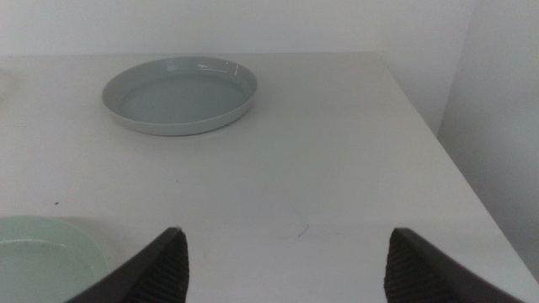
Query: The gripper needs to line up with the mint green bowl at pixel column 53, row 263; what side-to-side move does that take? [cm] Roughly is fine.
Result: 17 centimetres left
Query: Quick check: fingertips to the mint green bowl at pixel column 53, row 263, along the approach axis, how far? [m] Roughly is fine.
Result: 0.13 metres
